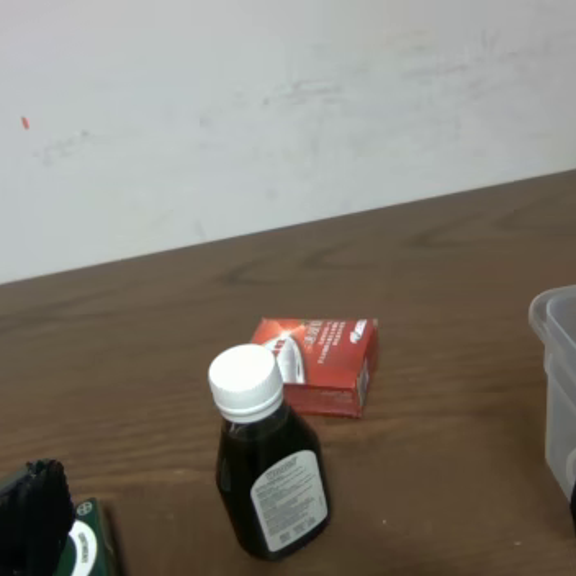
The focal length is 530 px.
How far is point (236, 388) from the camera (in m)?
0.216
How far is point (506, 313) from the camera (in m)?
0.409
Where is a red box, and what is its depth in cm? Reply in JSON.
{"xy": [324, 349], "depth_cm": 35.0}
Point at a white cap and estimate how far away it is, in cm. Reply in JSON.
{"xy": [244, 370], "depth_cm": 22.3}
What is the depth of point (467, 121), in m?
0.574
